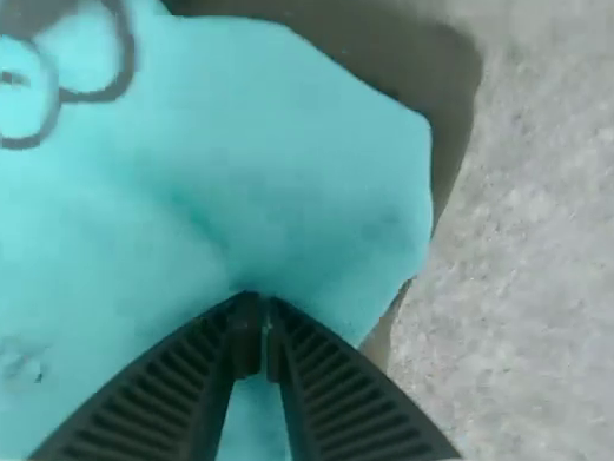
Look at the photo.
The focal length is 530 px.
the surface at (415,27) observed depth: 182 mm.
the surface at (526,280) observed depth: 211 mm.
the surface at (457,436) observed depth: 211 mm.
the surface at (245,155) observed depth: 129 mm.
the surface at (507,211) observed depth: 207 mm.
